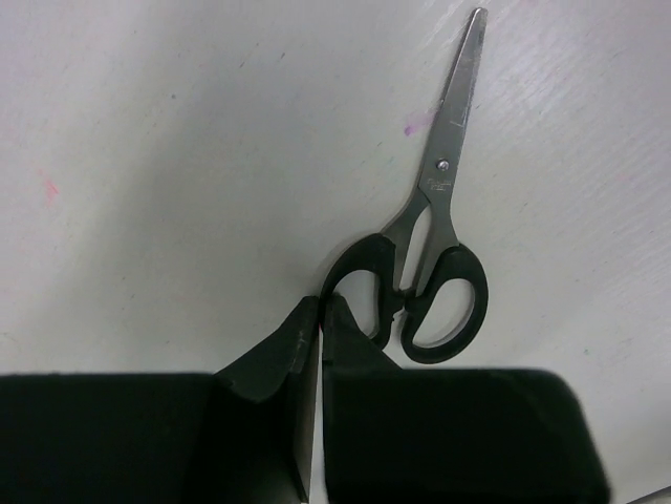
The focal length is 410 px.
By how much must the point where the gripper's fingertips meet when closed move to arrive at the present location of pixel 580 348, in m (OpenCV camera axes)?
(0.105, 0.021, 0.016)

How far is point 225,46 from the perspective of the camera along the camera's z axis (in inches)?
3.99

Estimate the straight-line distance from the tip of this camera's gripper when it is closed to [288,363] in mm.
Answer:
66

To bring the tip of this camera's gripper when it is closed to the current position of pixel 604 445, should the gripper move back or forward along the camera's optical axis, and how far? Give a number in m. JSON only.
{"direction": "forward", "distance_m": 0.056}

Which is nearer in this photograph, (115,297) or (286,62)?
(286,62)

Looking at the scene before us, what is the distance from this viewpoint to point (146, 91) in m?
0.11

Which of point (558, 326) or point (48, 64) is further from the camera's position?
point (558, 326)

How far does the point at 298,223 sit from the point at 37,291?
95mm

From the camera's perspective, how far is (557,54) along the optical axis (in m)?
0.10

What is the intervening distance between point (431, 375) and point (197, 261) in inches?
4.57

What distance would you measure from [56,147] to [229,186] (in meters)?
0.05

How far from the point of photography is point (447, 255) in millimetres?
134

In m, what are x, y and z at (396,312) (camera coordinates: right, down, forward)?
(0.021, 0.019, 0.146)

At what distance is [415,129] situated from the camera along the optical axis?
11.4 centimetres

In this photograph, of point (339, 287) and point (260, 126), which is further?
point (339, 287)

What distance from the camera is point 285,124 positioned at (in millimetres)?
113

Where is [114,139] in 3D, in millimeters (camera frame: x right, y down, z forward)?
(-62, -33, 113)

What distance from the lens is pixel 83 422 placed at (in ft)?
0.10

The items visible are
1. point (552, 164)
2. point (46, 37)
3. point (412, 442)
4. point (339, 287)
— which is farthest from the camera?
point (339, 287)

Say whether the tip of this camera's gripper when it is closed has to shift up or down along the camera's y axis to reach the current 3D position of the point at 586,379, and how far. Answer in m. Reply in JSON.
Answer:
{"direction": "down", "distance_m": 0.037}

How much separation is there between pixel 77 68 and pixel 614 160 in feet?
0.50

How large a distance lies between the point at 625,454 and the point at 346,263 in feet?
0.63

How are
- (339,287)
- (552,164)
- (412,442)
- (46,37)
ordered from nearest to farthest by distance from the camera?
1. (412,442)
2. (46,37)
3. (552,164)
4. (339,287)

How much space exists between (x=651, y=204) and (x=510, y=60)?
7.0 centimetres

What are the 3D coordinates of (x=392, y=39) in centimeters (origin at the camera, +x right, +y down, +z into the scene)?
(1.4, -5.4, 10.2)

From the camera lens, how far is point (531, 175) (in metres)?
0.12

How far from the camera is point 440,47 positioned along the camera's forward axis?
10.3cm
